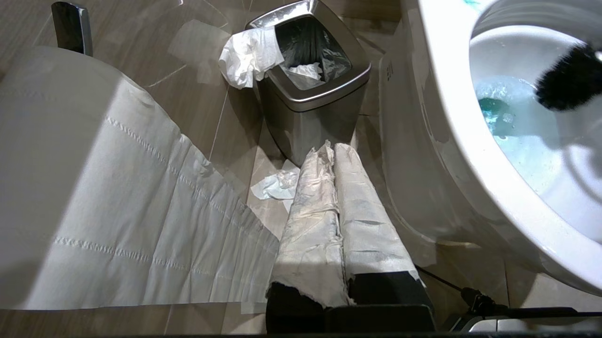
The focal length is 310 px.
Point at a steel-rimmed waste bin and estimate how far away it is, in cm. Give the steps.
Position in the image: (310, 111)
Edges: (261, 100), (364, 50)
Apparent span = √((364 − 261)² + (100 − 50)²) = 114 px
Physical span ≈ 21.6 cm
Distance = focal length × physical span / apparent span = 310 × 21.6 / 114 = 58.7 cm
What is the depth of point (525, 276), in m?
0.663
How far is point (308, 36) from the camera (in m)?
0.645
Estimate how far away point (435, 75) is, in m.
0.383
